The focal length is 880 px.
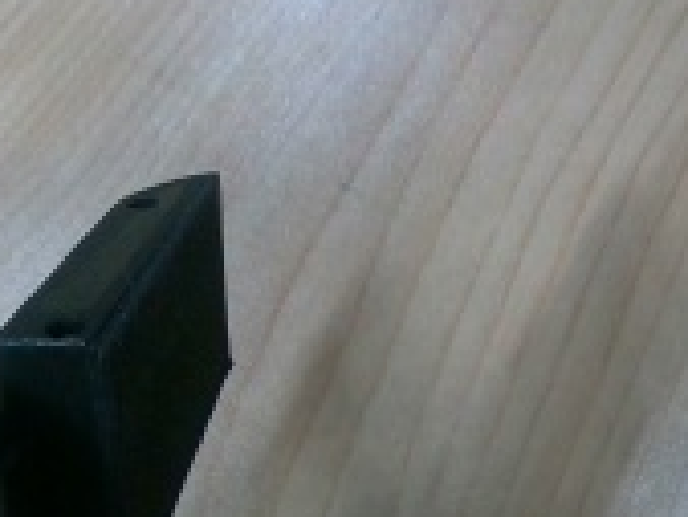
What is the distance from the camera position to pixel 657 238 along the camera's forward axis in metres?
0.13

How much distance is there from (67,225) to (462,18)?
0.07 m

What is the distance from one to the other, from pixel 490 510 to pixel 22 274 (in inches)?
2.99

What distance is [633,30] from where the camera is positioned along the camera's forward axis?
0.470 feet

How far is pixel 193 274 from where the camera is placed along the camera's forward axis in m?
0.09

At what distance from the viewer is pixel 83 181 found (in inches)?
5.42

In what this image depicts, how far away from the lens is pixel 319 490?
12.5 centimetres

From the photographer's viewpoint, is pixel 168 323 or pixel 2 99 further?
pixel 2 99

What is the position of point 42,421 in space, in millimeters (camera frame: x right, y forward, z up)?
(-24, 72, -13)

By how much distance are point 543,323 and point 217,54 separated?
0.220ft

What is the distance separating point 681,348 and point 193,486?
7.3cm

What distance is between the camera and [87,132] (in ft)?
0.46

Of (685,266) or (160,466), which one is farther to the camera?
(685,266)

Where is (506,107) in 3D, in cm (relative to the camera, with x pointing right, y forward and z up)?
(2.6, 14.0, 2.4)

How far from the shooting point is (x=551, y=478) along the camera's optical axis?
4.88 inches

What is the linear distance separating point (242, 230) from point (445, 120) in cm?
3.6

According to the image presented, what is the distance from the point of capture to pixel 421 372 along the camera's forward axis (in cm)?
12.9

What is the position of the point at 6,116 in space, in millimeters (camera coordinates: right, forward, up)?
(-53, 141, 23)

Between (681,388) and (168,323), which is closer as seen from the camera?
(168,323)

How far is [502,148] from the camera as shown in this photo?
0.14 meters
